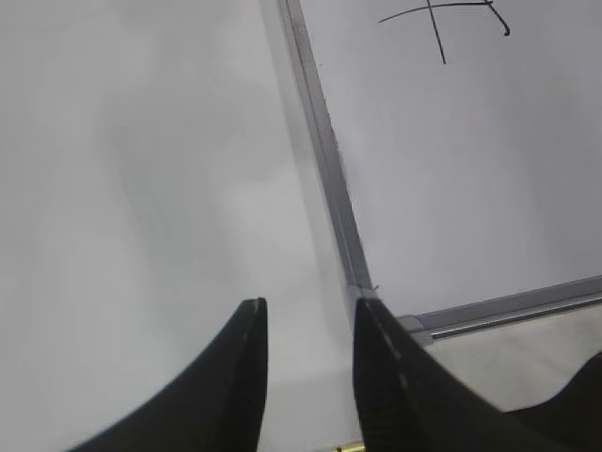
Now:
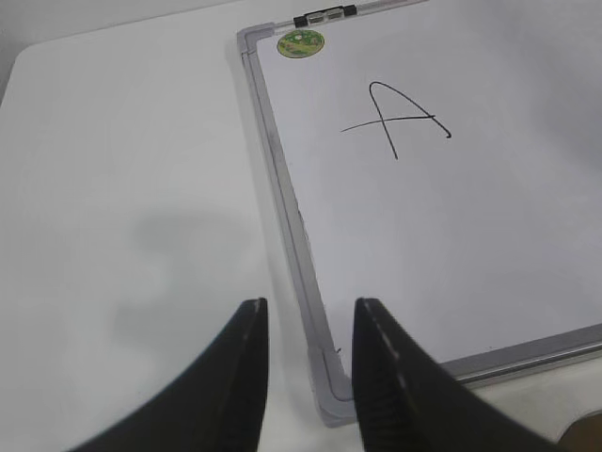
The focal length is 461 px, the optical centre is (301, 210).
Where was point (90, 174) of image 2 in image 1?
[92, 71]
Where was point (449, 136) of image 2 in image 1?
[507, 32]
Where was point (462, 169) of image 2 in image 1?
[517, 79]
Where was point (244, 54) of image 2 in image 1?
out of view
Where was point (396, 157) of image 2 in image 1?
[444, 62]
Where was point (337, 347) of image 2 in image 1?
[374, 285]
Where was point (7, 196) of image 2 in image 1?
[5, 97]
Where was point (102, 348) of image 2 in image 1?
[144, 275]
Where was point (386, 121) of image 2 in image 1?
[434, 7]
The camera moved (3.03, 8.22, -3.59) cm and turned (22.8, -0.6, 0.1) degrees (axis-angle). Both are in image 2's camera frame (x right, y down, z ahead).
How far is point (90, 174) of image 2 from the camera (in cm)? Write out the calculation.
Same point in image 1: (92, 71)
Lens distortion: small
With the camera's turn undone = (92, 71) rotated by (-22.8, 0.6, -0.1) degrees = (105, 259)
Parallax in y = 259 − 174 = 85 px
Pixels from centre = 259 − 210 = 49 px
Depth = (focal length × move down − pixels from centre × move ahead) / parallax = (461 × 8.22 − 49 × (-3.59)) / 85 = (3789.42 − (-175.91)) / 85 = 3965.33 / 85 = 46.7 cm
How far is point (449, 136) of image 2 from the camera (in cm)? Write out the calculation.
Same point in image 1: (507, 32)
Lens distortion: small
With the camera's turn undone = (507, 32) rotated by (-22.8, 0.6, -0.1) degrees = (499, 223)
Parallax in y = 223 − 136 = 87 px
Pixels from centre = 223 − 210 = 13 px
Depth = (focal length × move down − pixels from centre × move ahead) / parallax = (461 × 8.22 − 13 × (-3.59)) / 87 = (3789.42 − (-46.67)) / 87 = 3836.09 / 87 = 44.1 cm
